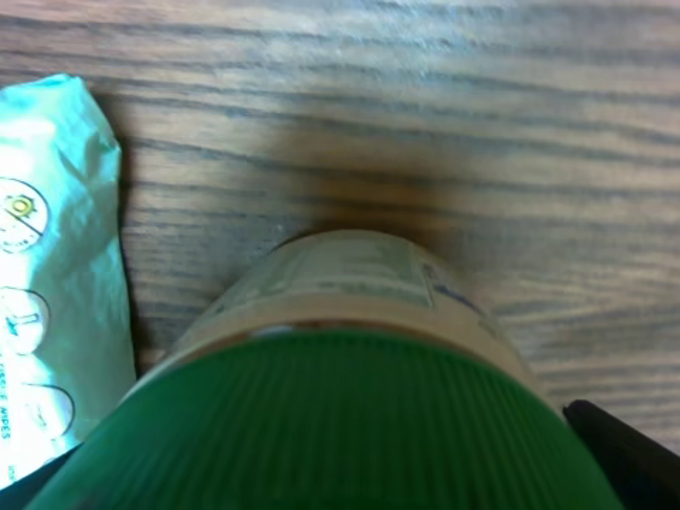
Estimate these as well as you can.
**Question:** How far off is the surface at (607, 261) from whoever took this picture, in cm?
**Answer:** 10.5cm

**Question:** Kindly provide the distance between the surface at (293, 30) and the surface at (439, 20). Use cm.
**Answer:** 3.1cm

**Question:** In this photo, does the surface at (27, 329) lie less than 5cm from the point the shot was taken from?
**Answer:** no

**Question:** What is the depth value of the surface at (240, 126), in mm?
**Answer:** 103mm

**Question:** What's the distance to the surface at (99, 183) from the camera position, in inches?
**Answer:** 3.7in

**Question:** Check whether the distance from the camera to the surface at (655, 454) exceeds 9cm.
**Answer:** no

